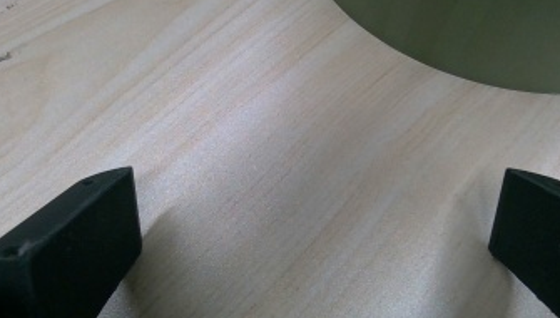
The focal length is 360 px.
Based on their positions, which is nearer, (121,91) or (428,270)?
(428,270)

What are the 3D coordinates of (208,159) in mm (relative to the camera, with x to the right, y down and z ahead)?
(-21, 0, 108)

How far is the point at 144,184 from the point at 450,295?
8.8 centimetres

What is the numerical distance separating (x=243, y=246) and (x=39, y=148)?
0.07 m

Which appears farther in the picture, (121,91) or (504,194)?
(121,91)

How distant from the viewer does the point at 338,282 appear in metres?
0.09

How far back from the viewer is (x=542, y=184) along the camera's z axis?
7.3 centimetres

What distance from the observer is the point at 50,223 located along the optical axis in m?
0.06

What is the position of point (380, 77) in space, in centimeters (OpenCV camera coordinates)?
(3.4, -2.7, 12.1)

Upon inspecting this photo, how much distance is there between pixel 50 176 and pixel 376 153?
0.317 feet

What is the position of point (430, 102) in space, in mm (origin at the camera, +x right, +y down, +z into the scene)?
(49, -18, 117)

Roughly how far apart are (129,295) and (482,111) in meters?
0.12

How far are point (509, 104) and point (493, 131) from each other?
1.3cm

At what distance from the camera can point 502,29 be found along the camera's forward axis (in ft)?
0.33

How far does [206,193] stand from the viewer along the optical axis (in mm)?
104

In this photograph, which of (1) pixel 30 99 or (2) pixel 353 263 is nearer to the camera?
(2) pixel 353 263

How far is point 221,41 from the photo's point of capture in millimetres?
129

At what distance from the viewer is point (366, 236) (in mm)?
98

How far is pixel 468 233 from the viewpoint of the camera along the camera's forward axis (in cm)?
9.8

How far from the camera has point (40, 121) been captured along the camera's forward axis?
11.5cm

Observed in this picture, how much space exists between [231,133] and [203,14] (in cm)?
5.3
